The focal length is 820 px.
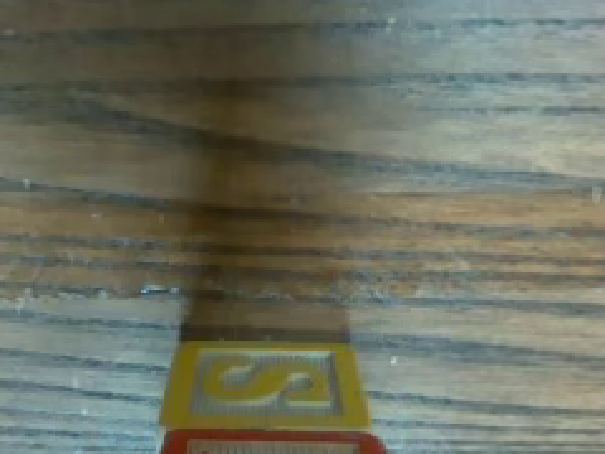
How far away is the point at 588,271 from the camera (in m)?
0.140

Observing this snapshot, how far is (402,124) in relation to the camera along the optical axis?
132mm

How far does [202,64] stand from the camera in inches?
5.04

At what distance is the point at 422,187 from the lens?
0.135 metres

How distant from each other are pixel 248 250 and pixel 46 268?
34mm

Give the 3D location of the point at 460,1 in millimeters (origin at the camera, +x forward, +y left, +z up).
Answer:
(128, -24, 34)

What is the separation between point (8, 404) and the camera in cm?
14.2

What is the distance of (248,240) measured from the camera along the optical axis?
0.136 meters

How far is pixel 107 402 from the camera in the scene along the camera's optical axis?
14.2 centimetres

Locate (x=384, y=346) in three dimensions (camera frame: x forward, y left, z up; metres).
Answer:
(0.142, -0.014, -0.021)

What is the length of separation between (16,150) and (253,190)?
1.51 inches

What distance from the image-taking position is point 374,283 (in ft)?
0.456

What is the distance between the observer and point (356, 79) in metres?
0.130

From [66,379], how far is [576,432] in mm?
92

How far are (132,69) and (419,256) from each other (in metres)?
0.055

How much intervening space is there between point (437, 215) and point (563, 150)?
23 millimetres

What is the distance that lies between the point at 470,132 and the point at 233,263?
4.4 cm

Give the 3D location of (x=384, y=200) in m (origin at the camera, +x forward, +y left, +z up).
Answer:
(0.135, -0.013, 0.004)
